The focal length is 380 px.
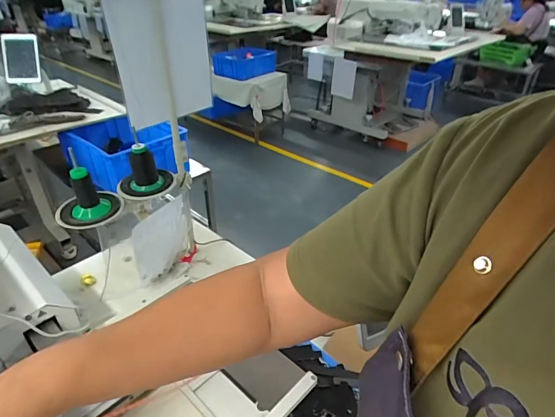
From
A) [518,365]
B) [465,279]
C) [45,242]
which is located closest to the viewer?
[518,365]

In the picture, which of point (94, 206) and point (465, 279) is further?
point (94, 206)

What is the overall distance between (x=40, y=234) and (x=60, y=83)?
32.35 inches

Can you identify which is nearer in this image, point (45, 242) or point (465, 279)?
point (465, 279)

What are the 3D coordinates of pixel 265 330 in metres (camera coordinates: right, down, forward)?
(-0.012, 0.116, 0.361)

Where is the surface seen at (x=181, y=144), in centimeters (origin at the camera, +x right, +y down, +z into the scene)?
(-22.2, -14.8, 87.8)

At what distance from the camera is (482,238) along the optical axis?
0.22m

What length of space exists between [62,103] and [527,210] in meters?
2.08

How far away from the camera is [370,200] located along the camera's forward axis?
0.30 metres

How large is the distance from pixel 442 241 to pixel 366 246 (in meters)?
0.06

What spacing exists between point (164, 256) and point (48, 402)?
74.2 centimetres

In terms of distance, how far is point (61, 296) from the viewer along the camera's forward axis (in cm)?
68.6

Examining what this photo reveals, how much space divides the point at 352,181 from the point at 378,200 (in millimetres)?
2643

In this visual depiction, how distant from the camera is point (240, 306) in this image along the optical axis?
1.157 ft

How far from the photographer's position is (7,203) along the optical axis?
7.712ft

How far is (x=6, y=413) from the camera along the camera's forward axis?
225 millimetres

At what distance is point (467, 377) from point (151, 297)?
84.8 centimetres

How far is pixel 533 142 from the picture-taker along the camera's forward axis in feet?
0.71

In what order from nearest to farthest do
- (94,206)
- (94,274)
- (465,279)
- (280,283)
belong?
1. (465,279)
2. (280,283)
3. (94,206)
4. (94,274)

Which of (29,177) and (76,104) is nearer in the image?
(76,104)

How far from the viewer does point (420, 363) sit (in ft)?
0.78

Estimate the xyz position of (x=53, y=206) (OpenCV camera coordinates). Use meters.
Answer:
(-1.201, -0.008, 2.038)

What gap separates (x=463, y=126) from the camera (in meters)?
0.26
